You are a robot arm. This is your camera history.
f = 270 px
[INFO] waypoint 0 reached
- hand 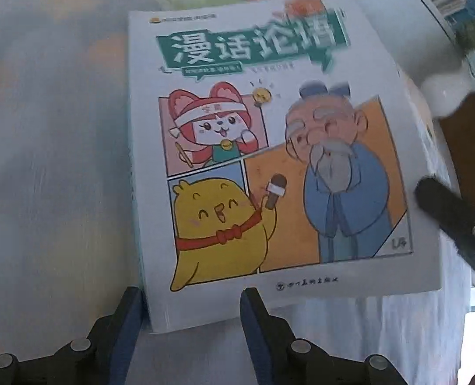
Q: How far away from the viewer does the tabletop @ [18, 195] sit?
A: 8.6 cm.
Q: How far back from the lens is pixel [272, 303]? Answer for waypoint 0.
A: 12.5 cm.
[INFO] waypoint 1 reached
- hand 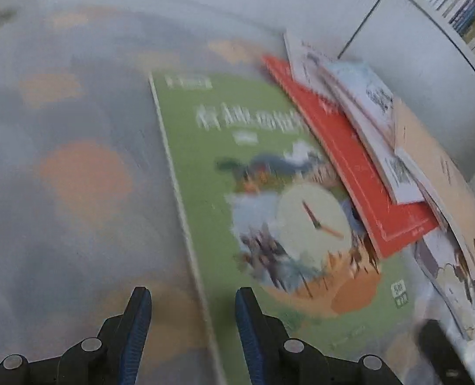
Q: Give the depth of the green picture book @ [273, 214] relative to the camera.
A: 16.7 cm.
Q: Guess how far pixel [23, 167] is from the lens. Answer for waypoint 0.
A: 9.0 cm.
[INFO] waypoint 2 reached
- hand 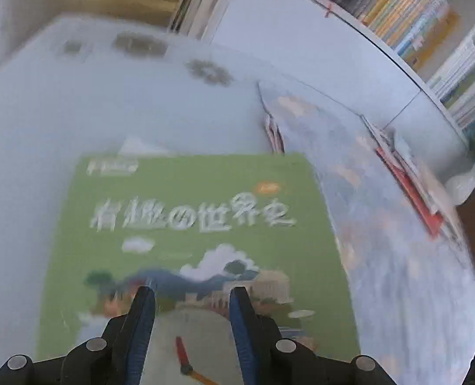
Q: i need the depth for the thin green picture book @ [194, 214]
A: 14.2 cm.
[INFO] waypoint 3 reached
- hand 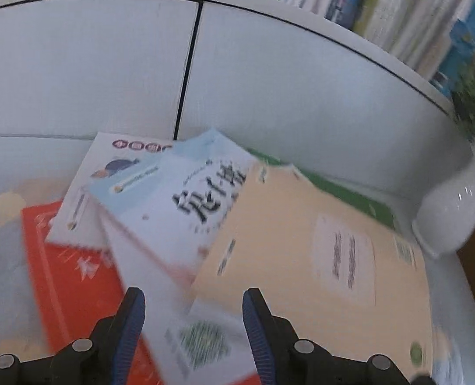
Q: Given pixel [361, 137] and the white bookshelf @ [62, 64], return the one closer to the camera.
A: The white bookshelf @ [62, 64].
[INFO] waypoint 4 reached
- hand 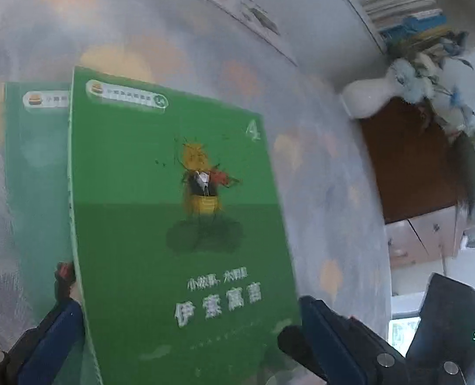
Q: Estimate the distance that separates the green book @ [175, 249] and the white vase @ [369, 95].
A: 58.8 cm.
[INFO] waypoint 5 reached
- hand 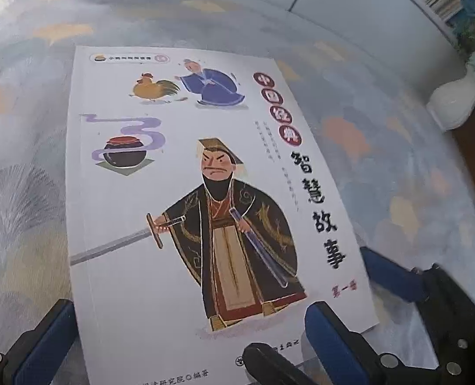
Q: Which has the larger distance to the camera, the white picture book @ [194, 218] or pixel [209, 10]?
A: Pixel [209, 10].
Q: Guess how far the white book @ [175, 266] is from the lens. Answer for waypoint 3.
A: 16.9 cm.
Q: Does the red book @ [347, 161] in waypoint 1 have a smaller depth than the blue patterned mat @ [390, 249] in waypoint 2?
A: Yes.
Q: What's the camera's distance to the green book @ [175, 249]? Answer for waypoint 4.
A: 15.1 cm.
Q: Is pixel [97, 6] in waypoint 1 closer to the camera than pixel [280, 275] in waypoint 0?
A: No.
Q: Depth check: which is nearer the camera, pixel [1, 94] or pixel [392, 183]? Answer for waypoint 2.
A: Pixel [1, 94].
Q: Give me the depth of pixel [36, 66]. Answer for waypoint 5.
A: 13.5 cm.
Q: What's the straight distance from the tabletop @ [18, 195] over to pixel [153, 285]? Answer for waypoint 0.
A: 7.1 cm.
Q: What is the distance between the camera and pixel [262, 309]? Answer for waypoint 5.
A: 11.8 cm.
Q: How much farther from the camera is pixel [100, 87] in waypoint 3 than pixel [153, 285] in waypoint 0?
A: 14.1 cm.
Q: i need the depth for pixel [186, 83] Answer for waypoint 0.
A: 14.2 cm.
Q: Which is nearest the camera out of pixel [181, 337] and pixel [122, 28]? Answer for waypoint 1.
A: Pixel [181, 337].
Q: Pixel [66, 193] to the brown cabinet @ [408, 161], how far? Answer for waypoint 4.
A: 71.2 cm.
